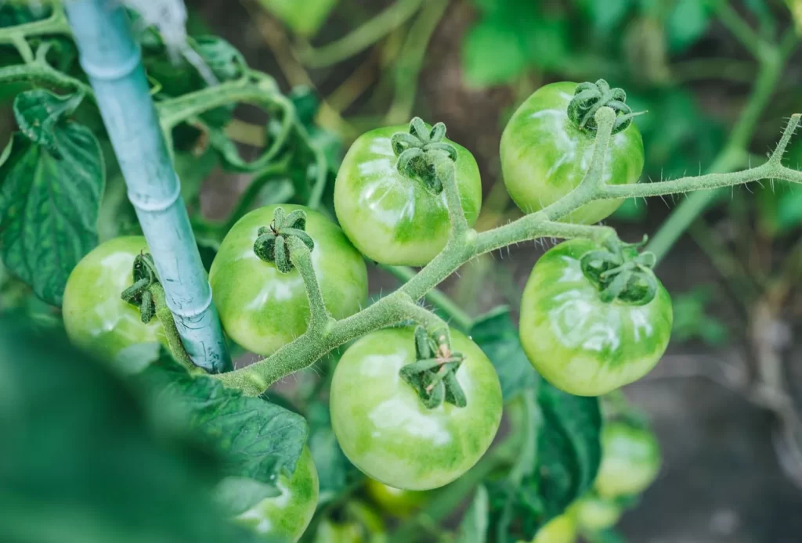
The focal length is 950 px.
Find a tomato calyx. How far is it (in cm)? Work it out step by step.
Position in the image: (435, 370)
Edges: (421, 326), (442, 403)
Size in pixels = √((442 - 421)² + (403 - 326)²) = 80 px
Real size ≈ 2.7 cm
Depth = focal length · real size / size in pixels = 950 · 2.7 / 80 = 32.1 cm
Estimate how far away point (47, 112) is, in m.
0.378
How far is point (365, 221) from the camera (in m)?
0.360
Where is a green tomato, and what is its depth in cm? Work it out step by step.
Position in the image: (404, 417)
Edges: (332, 388), (493, 438)
Size in pixels = √((493 - 332)² + (438 - 388)²) = 169 px
Real size ≈ 6.0 cm
Depth = focal length · real size / size in pixels = 950 · 6.0 / 169 = 33.7 cm
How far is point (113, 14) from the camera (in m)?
0.248
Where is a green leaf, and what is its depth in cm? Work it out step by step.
Position in the image: (230, 422)
Edges: (143, 372), (296, 461)
Size in pixels = √((296 - 143)² + (461 - 372)²) = 177 px
Real size ≈ 5.9 cm
Depth = focal length · real size / size in pixels = 950 · 5.9 / 177 = 31.7 cm
